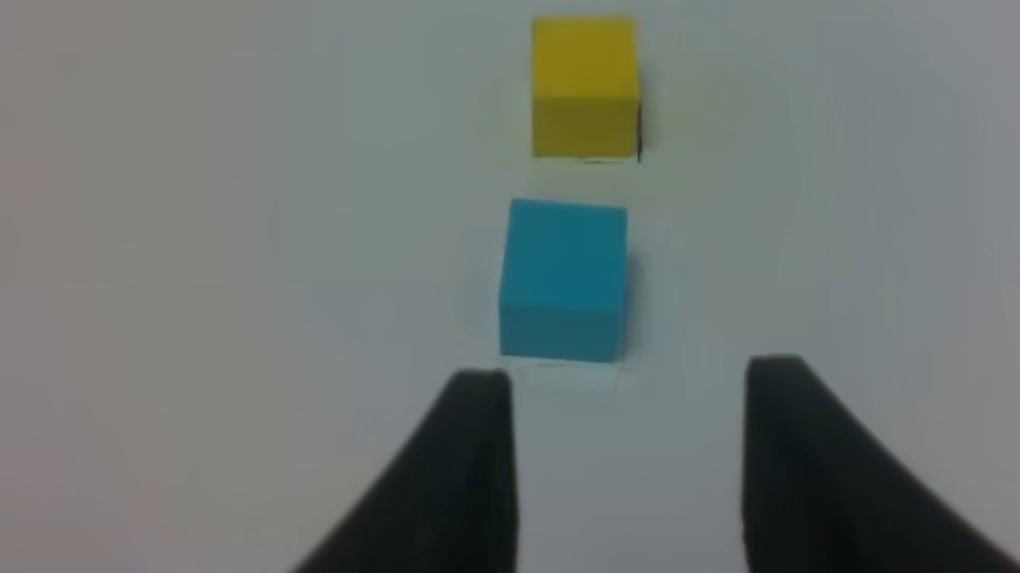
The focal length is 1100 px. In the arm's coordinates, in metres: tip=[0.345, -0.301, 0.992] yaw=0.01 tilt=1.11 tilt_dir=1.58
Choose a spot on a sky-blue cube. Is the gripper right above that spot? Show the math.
Sky-blue cube: pixel (564, 278)
Going straight down, the gripper lands: below the image
Error right in the image ≈ 0.000 m
Error up in the image ≈ 0.148 m
Image right, in the arm's axes = (cos(yaw), sin(yaw)) = (cos(0.01), sin(0.01)) = (1.000, 0.010)
Image up, in the arm's axes = (-sin(yaw), cos(yaw)) = (-0.010, 1.000)
Move = error right · image right + error up · image up = 0.000 · (1.000, 0.010) + 0.148 · (-0.010, 1.000) = (-0.001, 0.148) m
Goal = tip + move = (0.345, -0.301) + (-0.001, 0.148) = (0.344, -0.153) m
Length of the move = √((-0.001)² + 0.148²) = 0.148 m
Lined up (within 0.02 m)? 0.148 ≥ 0.02, so no
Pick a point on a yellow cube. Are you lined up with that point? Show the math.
Yellow cube: pixel (584, 87)
Going straight down, the gripper lands: below the image
Error right in the image ≈ 0.008 m
Error up in the image ≈ 0.229 m
Image right, in the arm's axes = (cos(yaw), sin(yaw)) = (cos(0.01), sin(0.01)) = (1.000, 0.010)
Image up, in the arm's axes = (-sin(yaw), cos(yaw)) = (-0.010, 1.000)
Move = error right · image right + error up · image up = 0.008 · (1.000, 0.010) + 0.229 · (-0.010, 1.000) = (0.006, 0.229) m
Goal = tip + move = (0.345, -0.301) + (0.006, 0.229) = (0.351, -0.072) m
Length of the move = √(0.006² + 0.229²) = 0.229 m
Lined up (within 0.02 m)? 0.229 ≥ 0.02, so no
